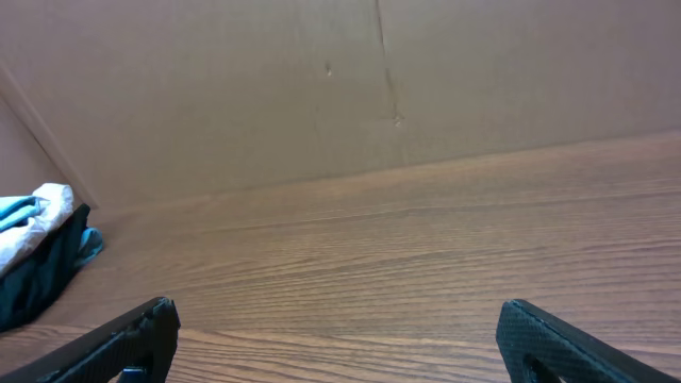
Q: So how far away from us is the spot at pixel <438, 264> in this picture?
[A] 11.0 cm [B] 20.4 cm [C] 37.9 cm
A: [C] 37.9 cm
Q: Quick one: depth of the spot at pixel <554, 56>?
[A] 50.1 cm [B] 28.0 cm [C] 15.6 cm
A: [A] 50.1 cm
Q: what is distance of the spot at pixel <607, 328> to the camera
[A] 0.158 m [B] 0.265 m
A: [B] 0.265 m
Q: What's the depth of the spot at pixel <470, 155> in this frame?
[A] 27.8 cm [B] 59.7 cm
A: [B] 59.7 cm
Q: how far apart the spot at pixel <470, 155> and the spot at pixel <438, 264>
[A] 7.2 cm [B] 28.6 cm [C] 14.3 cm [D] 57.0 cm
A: [B] 28.6 cm
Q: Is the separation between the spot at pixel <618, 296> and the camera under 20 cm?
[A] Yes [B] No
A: [B] No
